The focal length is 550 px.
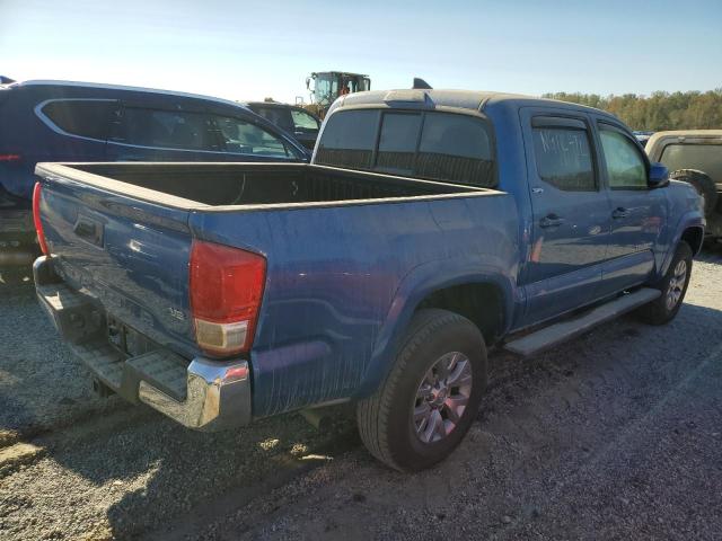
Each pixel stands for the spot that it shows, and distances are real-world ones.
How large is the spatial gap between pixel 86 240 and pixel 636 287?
14.8 ft

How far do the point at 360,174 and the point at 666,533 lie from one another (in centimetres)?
258

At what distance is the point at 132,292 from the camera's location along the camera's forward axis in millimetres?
2287

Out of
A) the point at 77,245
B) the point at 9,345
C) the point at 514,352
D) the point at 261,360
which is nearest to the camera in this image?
the point at 261,360

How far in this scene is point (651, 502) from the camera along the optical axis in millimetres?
2686

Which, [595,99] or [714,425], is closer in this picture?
[714,425]

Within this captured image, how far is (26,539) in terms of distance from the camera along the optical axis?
86.9 inches

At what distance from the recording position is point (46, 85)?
5.21 metres

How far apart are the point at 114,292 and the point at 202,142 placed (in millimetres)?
4275

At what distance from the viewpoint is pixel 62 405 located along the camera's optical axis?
3.17m

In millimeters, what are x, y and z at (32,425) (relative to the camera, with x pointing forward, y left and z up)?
(2955, 1757, -829)

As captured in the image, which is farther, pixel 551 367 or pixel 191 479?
pixel 551 367

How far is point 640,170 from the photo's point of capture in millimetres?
4461

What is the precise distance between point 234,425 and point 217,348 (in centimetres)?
30

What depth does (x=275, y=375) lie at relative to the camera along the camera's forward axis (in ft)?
6.69

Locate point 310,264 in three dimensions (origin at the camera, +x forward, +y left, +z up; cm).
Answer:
(204, 19, 2)

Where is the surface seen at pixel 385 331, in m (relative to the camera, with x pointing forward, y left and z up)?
(2.36, -0.10, -0.26)

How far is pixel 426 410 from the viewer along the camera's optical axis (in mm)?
2738

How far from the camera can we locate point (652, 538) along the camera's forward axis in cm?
246

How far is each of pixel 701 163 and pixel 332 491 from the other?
27.3ft

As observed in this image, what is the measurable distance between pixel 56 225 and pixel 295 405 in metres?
1.57

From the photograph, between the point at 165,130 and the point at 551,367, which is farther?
the point at 165,130

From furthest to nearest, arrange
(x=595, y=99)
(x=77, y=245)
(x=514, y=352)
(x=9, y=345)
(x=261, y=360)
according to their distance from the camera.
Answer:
(x=595, y=99) > (x=9, y=345) > (x=514, y=352) > (x=77, y=245) > (x=261, y=360)
